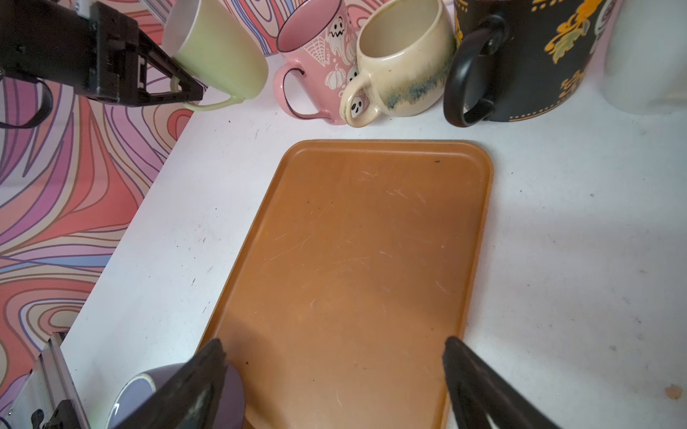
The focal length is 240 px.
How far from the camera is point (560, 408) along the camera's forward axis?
152mm

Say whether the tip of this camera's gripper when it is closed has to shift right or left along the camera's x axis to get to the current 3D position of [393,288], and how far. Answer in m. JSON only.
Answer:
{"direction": "right", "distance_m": 0.061}

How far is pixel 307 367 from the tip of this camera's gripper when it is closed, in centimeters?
16.7

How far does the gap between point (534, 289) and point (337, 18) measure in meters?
0.287

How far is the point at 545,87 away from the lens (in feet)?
0.650

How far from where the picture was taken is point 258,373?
0.256m

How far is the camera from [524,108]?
21.8cm

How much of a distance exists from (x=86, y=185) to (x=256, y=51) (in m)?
0.536

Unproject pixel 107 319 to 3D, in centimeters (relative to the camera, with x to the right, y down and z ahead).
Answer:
(-41.5, 18.4, 44.7)

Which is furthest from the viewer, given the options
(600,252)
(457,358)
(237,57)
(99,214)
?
(99,214)

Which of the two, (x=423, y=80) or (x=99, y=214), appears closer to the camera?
(x=423, y=80)

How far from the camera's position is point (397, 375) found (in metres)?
0.197

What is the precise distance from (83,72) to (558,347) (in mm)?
415

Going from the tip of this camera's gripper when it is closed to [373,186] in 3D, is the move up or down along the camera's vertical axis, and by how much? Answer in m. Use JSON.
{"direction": "up", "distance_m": 0.080}

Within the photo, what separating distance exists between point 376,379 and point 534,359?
0.115m

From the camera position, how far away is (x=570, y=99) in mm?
217

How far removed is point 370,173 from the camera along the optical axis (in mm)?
286

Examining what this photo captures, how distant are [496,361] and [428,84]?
23.1 centimetres

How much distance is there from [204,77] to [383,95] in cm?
20.0

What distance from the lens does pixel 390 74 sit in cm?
23.2

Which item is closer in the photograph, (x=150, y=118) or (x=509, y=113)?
(x=509, y=113)

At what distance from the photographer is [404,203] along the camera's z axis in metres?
0.251

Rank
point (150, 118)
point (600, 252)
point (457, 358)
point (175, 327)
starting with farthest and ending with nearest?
point (150, 118), point (175, 327), point (600, 252), point (457, 358)

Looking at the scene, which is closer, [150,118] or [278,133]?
[278,133]

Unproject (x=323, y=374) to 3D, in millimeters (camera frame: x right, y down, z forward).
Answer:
(-5, 141, 224)

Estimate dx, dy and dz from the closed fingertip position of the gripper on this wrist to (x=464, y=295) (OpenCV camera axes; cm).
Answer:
(11.1, 1.2, 10.0)

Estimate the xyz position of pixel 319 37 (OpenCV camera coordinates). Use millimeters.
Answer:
(-10, -167, 243)
